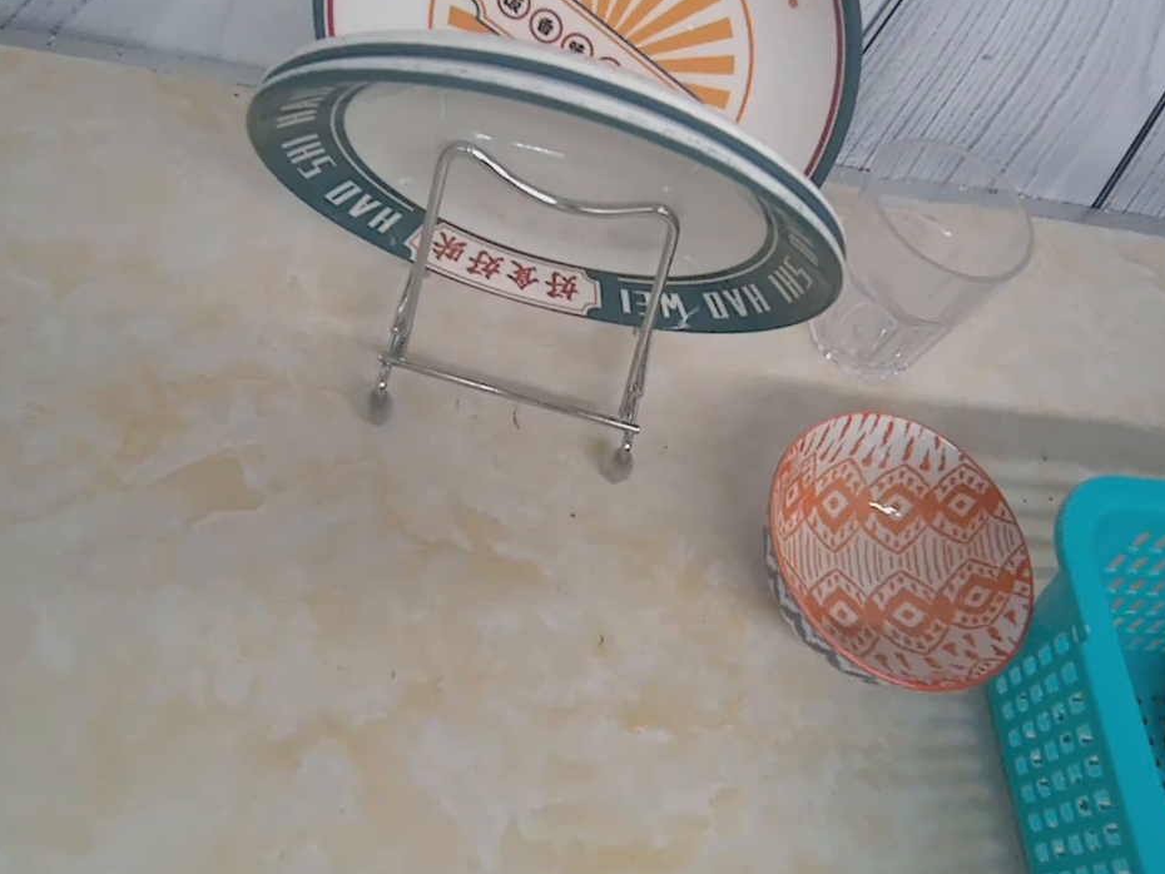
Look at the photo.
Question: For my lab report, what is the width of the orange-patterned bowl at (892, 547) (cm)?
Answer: 10.7cm.

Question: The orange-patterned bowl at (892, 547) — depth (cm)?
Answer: 38.7cm.

